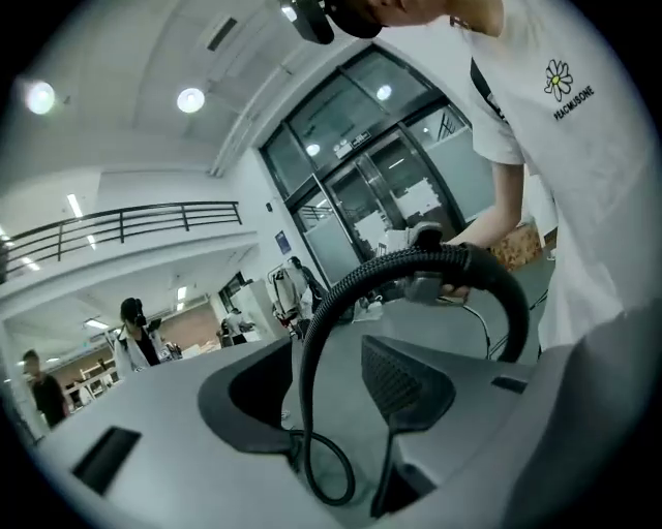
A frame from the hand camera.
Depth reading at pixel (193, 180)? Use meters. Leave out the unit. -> 2.95
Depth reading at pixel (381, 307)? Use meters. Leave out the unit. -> 2.66
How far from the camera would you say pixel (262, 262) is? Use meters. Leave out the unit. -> 3.75
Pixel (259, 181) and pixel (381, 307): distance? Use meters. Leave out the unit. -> 3.70
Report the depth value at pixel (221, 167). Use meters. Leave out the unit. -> 3.37
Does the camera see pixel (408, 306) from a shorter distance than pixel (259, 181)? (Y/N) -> Y
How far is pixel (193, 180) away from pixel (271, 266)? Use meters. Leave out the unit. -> 3.03
